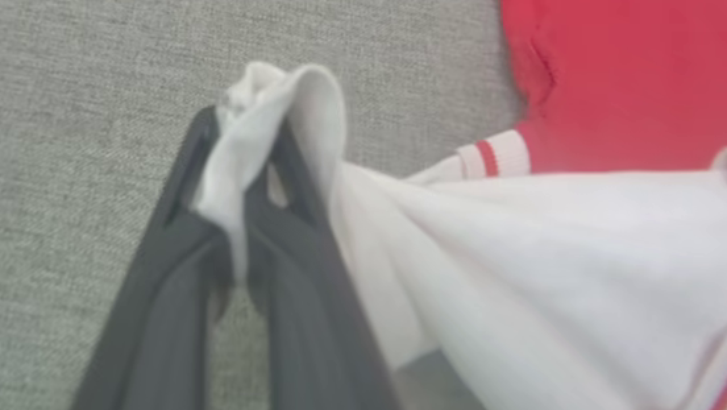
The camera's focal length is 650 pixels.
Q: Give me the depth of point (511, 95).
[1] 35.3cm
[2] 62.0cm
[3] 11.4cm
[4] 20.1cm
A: 4
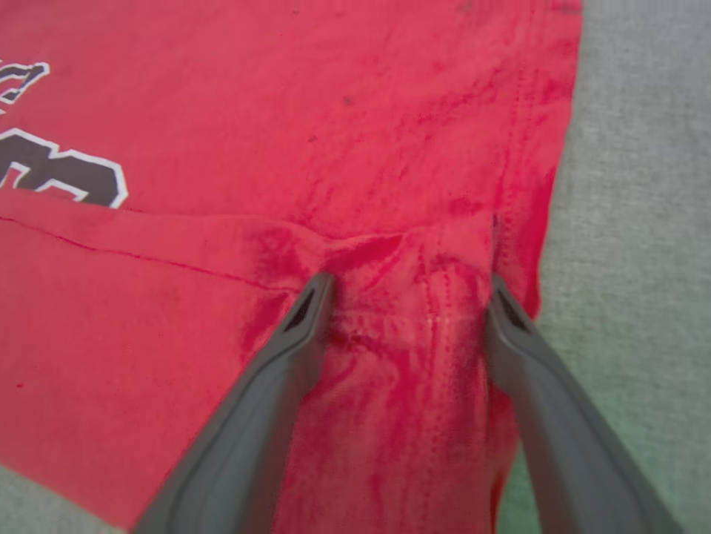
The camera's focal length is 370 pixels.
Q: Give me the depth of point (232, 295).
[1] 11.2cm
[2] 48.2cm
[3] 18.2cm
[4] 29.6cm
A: 1
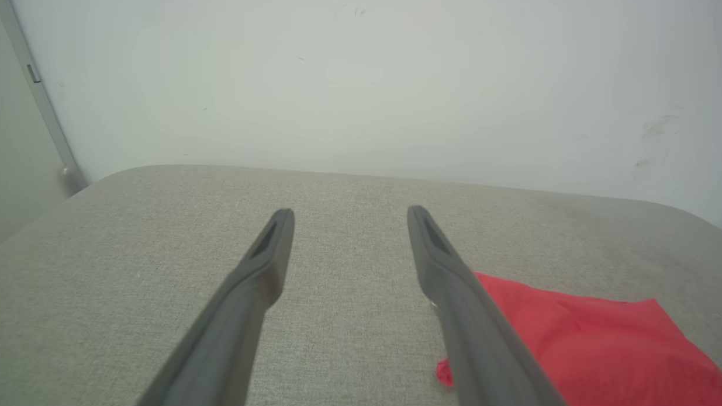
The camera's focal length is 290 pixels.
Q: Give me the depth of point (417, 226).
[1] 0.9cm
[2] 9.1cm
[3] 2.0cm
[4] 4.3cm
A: 2
